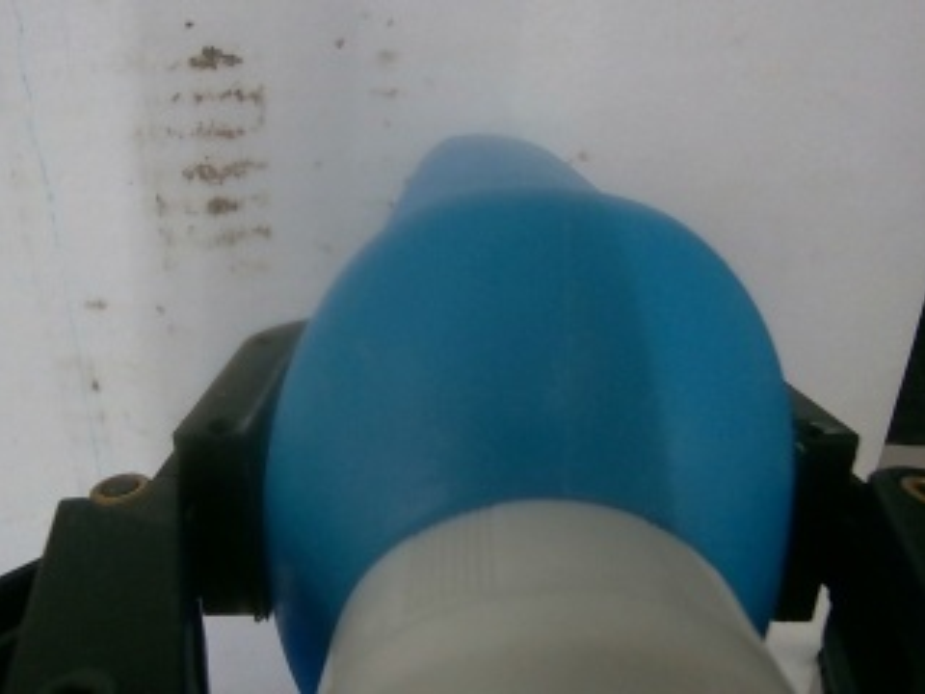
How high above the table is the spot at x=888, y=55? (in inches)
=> 0.0
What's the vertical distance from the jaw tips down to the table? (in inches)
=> 4.2
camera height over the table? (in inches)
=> 8.4
